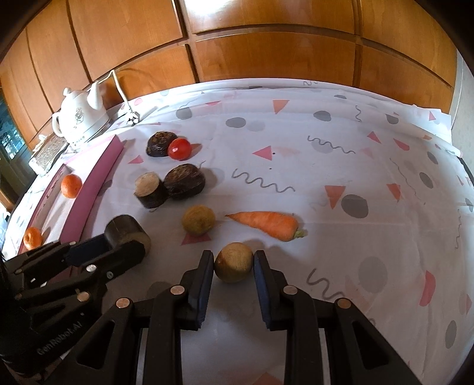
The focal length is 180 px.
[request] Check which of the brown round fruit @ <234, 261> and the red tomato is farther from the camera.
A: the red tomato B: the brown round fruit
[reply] A
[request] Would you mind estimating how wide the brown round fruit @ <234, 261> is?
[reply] 2.3 cm
